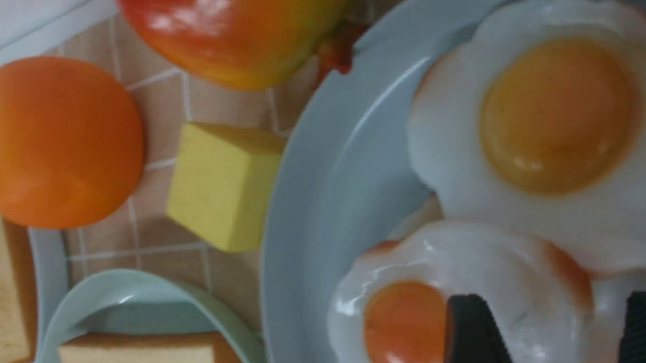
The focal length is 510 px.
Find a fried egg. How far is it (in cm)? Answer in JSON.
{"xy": [460, 258], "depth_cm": 13.9}
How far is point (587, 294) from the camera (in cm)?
12.6
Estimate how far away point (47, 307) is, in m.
0.27
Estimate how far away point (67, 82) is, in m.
0.21
